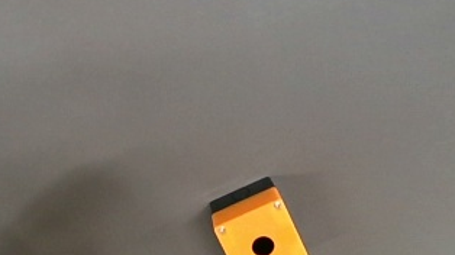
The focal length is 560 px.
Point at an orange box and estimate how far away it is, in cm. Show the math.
Location: (255, 228)
Opposite edges: (225, 250), (292, 219)
Apparent span = √((292 − 225)² + (250 − 219)²) = 74 px
Actual span ≈ 7.2 cm
Depth = focal length × actual span / apparent span = 560 × 7.2 / 74 = 54.5 cm
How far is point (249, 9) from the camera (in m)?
0.558
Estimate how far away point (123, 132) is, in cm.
58.5
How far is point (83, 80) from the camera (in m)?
0.573
